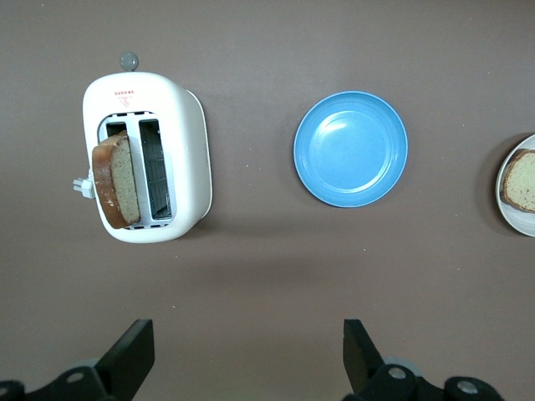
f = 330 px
Seen from the wrist camera, if the arm fetches the toaster and brings it back to the gripper's starting point, is the trip back a move to the left?

No

For 'the gripper does not have the toaster on its ___ side' to be accurate in the camera view, which word goes in the blank, right or left?

Right

